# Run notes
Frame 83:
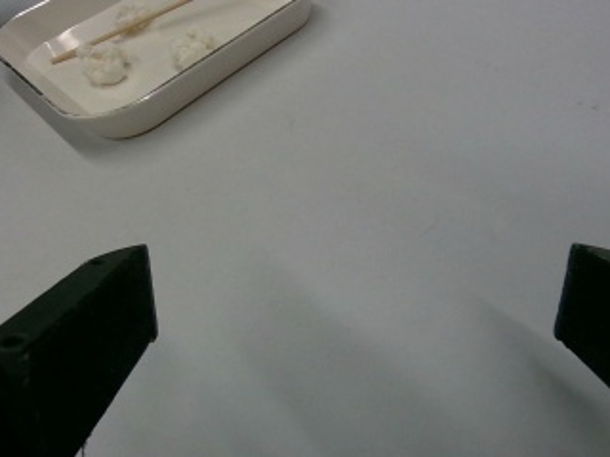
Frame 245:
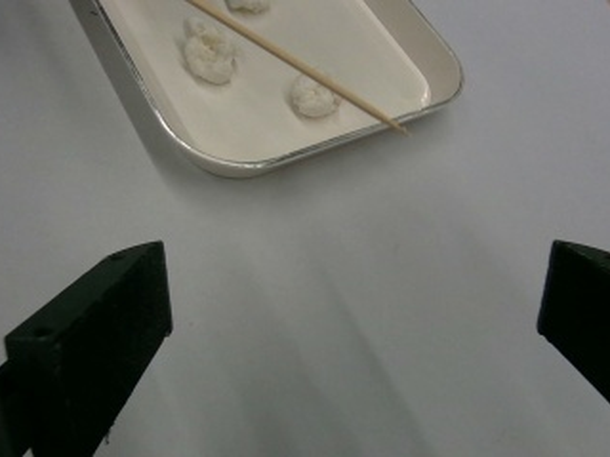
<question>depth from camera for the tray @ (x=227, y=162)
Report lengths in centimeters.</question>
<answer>14.1 cm.</answer>
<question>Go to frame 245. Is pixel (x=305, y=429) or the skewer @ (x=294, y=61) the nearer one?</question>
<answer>Pixel (x=305, y=429).</answer>
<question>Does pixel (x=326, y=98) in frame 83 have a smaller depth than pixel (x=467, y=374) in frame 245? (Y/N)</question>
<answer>N.</answer>
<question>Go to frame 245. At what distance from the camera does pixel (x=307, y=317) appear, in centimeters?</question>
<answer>14.5 cm.</answer>
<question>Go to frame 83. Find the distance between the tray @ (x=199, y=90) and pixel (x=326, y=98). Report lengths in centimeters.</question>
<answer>6.0 cm.</answer>
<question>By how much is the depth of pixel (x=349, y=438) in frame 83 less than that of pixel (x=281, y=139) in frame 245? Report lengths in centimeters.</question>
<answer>7.2 cm.</answer>
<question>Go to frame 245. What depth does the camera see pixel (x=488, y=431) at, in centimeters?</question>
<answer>14.4 cm.</answer>
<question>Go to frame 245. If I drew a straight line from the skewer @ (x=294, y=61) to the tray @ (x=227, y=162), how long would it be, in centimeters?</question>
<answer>8.2 cm.</answer>
